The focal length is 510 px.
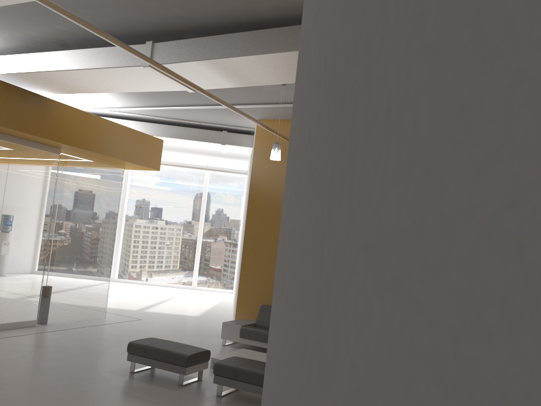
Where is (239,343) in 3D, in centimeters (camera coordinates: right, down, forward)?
(-60, 267, 968)

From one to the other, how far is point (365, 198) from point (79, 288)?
10184mm

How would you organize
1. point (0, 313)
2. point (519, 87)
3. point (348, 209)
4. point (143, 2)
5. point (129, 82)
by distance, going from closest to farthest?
point (519, 87), point (348, 209), point (143, 2), point (129, 82), point (0, 313)

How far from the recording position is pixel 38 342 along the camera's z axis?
318 inches

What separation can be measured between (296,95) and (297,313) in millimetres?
1233

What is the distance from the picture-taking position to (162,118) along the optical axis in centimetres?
1148

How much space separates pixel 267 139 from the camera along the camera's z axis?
34.7 feet

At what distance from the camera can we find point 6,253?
8.66 m

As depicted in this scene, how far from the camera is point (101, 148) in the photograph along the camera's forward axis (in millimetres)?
9769

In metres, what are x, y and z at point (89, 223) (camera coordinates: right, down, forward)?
(-3.64, 0.41, 10.28)

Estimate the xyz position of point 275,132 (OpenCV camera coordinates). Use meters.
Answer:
(0.08, -1.16, 8.47)

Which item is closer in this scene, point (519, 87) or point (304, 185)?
point (519, 87)

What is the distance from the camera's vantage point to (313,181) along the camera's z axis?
1.57 m

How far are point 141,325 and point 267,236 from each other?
319cm

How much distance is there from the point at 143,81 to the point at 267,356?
564cm

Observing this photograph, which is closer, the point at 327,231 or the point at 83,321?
the point at 327,231

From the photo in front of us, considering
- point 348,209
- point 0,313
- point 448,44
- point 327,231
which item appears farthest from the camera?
point 0,313

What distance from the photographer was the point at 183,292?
1709 centimetres

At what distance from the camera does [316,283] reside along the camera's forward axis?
4.27 feet

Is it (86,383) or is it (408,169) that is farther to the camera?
(86,383)

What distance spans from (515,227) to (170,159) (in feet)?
58.9

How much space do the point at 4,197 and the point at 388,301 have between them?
912 cm

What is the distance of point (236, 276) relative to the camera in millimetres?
15230
